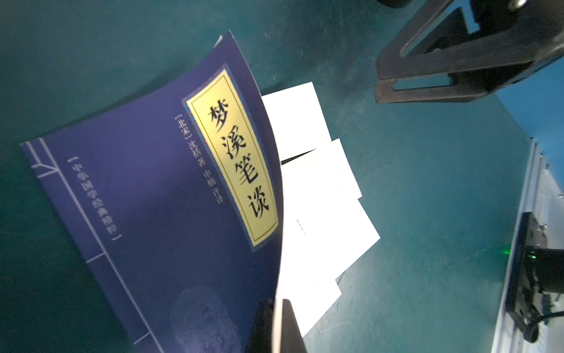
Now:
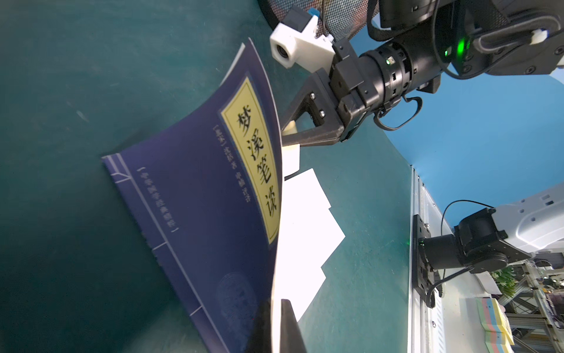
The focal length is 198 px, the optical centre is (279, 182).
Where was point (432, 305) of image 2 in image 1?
[532, 339]
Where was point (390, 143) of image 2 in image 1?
[501, 106]
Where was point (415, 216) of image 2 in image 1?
[526, 214]
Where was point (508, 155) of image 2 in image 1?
out of view
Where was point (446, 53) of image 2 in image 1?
out of view
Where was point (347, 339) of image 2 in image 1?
out of view
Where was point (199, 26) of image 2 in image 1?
out of view
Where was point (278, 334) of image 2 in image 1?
on the gripper
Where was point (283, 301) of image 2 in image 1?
on the gripper
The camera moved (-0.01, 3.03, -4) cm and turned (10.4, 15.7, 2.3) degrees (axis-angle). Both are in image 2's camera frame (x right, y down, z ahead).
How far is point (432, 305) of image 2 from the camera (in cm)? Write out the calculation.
In image 1: (532, 339)
Lens distortion: small, but non-square pixels can throw off triangulation
Estimated depth ≈ 35.5 cm
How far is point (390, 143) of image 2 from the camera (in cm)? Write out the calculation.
In image 1: (501, 106)
Lens distortion: small
Without the rotation = (501, 106) rotated by (-10.4, -15.7, -2.3) degrees = (397, 150)
Parallax in x = 397 - 390 = 7 px, too small to triangulate
Estimated depth ≈ 54.9 cm
